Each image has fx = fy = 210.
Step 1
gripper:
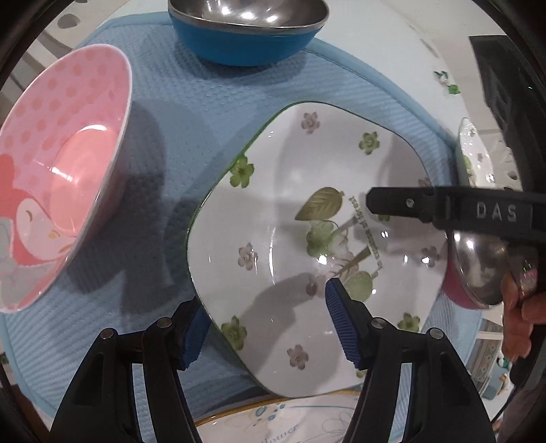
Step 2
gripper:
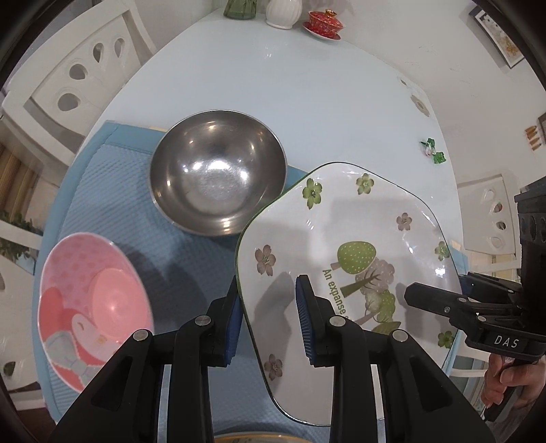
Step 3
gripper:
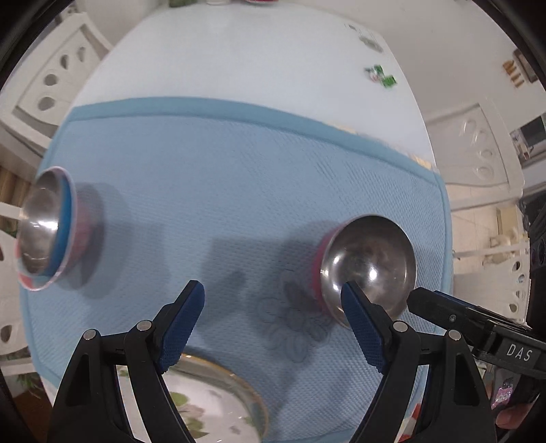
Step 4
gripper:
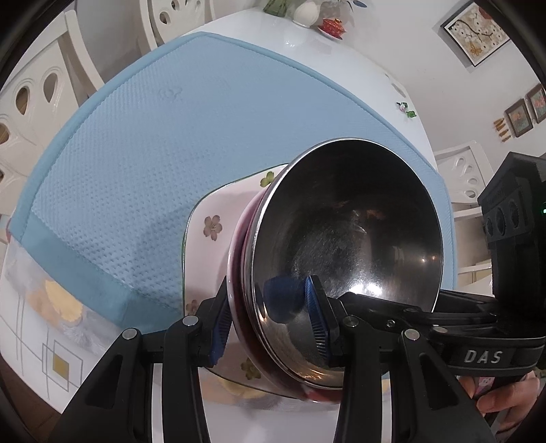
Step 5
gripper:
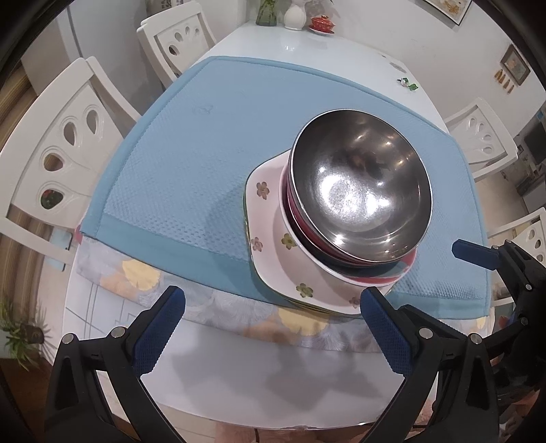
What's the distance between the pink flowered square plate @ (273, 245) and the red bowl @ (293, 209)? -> Taking depth into account, the pink flowered square plate @ (273, 245) and the red bowl @ (293, 209) are 0.069m apart.
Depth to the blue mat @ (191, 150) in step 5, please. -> The camera is separated from the blue mat @ (191, 150) in step 5 by 0.264m.
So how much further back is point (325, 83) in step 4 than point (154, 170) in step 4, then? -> Depth-wise, point (325, 83) in step 4 exceeds point (154, 170) in step 4 by 0.171m.
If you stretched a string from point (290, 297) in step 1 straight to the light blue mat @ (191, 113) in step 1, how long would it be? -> Between point (290, 297) in step 1 and the light blue mat @ (191, 113) in step 1, the distance is 0.160m.
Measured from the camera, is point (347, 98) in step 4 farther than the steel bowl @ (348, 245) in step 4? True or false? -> True
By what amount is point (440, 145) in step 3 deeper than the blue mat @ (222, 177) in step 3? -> Point (440, 145) in step 3 sits deeper in the scene than the blue mat @ (222, 177) in step 3, by 0.279m.
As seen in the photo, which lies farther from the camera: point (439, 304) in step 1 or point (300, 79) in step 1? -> Of the pair point (439, 304) in step 1 and point (300, 79) in step 1, the one farther out is point (439, 304) in step 1.
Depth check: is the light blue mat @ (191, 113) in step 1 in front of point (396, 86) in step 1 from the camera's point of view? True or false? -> True
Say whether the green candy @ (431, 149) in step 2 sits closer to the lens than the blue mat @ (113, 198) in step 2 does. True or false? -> False
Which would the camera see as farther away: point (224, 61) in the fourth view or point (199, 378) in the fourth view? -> Of point (224, 61) in the fourth view and point (199, 378) in the fourth view, the one with the larger depth is point (224, 61) in the fourth view.
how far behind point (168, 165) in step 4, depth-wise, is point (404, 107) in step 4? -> Depth-wise, point (404, 107) in step 4 exceeds point (168, 165) in step 4 by 0.334m.
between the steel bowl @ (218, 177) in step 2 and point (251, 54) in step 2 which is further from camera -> When the steel bowl @ (218, 177) in step 2 and point (251, 54) in step 2 are compared by camera distance, the farther is point (251, 54) in step 2.
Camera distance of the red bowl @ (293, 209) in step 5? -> Measured from the camera, the red bowl @ (293, 209) in step 5 is 0.126m away.
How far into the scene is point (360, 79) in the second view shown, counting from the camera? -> From the lens, point (360, 79) in the second view shown is about 0.416m away.
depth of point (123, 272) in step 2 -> Measured from the camera, point (123, 272) in step 2 is 0.183m away.
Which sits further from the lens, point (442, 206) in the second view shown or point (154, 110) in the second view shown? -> Between point (442, 206) in the second view shown and point (154, 110) in the second view shown, the one that lies farther from the camera is point (442, 206) in the second view shown.
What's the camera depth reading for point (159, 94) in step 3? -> Relative to the camera, point (159, 94) in step 3 sits at a depth of 0.245m.
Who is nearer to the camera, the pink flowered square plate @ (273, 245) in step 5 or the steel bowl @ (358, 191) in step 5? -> Checking the pink flowered square plate @ (273, 245) in step 5 against the steel bowl @ (358, 191) in step 5, the one with less depth is the steel bowl.
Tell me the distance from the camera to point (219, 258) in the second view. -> From the look of it, point (219, 258) in the second view is 0.227m from the camera.
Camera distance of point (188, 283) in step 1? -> The range from the camera to point (188, 283) in step 1 is 0.136m.
